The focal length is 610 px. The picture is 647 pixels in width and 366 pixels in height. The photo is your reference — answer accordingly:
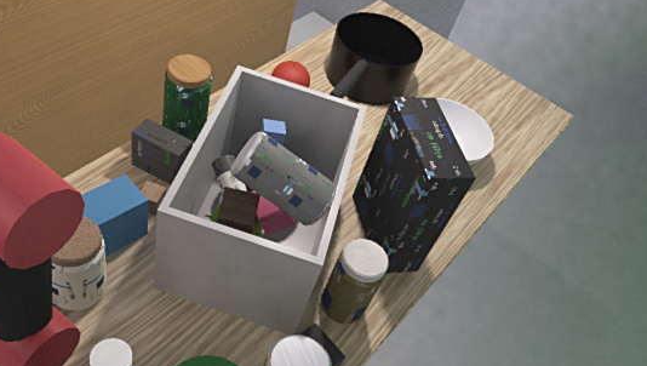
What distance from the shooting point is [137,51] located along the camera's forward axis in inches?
48.29

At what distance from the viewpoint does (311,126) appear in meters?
0.937

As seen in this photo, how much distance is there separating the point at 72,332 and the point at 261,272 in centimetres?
25.1

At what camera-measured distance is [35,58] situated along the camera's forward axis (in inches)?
40.28

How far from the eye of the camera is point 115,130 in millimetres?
1321

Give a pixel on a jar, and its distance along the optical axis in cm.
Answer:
(80, 269), 69.8 cm

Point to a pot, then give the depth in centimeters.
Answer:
(377, 47), 127.7 centimeters

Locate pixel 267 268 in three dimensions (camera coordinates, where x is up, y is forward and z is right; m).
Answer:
(-0.102, 0.720, -0.067)

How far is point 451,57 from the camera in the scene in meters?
1.358

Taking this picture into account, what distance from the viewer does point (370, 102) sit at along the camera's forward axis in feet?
3.866

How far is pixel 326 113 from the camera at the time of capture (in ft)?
2.995

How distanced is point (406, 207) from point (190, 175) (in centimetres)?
28.8

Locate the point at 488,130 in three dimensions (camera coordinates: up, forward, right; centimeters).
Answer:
(9.5, 112.4, 29.7)

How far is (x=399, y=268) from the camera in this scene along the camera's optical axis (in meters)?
0.918

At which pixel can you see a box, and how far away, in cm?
[411,182], 80.9 cm
